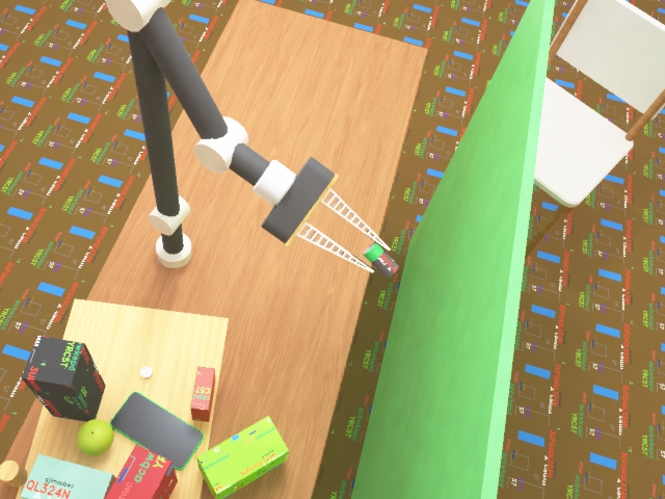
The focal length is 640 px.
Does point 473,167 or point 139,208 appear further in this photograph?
point 473,167

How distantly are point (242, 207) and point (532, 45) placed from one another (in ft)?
2.277

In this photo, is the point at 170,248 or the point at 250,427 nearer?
the point at 250,427

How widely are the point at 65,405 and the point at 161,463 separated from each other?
20.9 cm

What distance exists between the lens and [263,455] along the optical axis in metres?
1.046

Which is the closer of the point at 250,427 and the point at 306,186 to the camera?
the point at 306,186

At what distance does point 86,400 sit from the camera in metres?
1.031

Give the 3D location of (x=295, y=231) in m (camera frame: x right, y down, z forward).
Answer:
(-0.052, -0.026, 0.913)

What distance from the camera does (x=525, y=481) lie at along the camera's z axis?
2.101m

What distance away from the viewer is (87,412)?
105.0 centimetres

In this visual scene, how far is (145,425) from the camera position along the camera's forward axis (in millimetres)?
1112

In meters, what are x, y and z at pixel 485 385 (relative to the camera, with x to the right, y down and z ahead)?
(0.227, 0.202, 0.973)

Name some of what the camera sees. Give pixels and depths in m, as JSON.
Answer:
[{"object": "box", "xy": [242, 458], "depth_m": 1.038}, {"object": "battery", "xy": [380, 260], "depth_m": 0.931}]

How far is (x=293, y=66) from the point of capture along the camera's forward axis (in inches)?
63.15

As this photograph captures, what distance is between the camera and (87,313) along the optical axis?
1205mm

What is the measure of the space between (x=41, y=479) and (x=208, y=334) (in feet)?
1.243

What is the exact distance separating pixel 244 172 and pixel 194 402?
1.402ft

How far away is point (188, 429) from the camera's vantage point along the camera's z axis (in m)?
1.120
